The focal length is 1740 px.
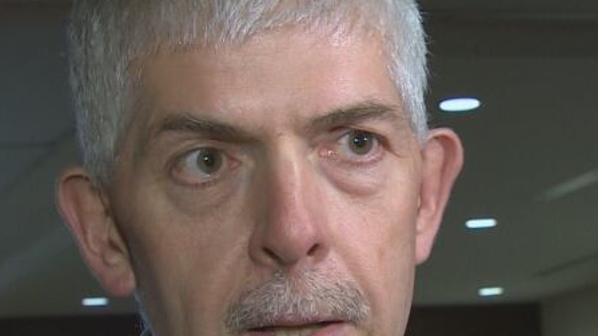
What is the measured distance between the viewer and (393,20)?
102cm

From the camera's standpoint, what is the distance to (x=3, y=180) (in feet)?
24.5

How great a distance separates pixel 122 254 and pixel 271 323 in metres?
0.14

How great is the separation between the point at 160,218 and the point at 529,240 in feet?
29.4

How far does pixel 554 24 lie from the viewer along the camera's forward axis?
17.8 ft

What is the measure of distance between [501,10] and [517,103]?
1214 millimetres

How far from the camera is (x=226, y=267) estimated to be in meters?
0.95

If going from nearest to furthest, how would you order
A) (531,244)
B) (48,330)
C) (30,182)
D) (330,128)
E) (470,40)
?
(330,128)
(470,40)
(30,182)
(531,244)
(48,330)

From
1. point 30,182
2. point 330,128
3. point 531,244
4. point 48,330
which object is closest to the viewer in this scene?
point 330,128

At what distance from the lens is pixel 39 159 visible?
7074 mm

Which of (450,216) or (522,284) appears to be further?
(522,284)

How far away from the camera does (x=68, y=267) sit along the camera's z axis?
9807 mm

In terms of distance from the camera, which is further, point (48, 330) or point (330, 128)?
point (48, 330)

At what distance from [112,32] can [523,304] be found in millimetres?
11947

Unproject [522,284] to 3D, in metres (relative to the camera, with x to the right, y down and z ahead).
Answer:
(1.50, 0.78, 11.70)

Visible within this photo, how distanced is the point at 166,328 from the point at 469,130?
5.82m

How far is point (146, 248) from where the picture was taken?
99 centimetres

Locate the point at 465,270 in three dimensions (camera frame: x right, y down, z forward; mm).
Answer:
(1029, 633, 10789)

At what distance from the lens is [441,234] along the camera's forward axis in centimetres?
927

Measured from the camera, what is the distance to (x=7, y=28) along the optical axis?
500 cm

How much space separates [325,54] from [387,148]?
8 cm

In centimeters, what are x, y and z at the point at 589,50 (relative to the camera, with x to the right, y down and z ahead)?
(94, -38, 566)
